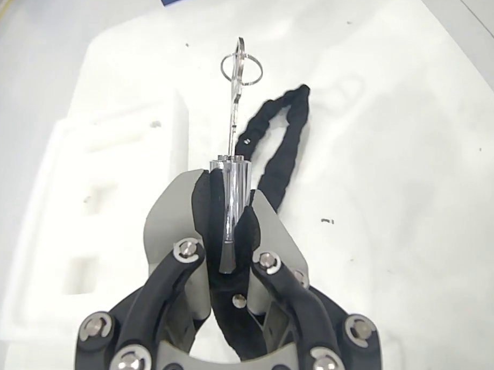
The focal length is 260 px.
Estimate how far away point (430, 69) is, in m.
0.292
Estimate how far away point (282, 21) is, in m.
0.405
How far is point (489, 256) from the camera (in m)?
0.201
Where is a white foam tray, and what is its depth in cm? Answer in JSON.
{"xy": [80, 256], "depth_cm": 28.2}
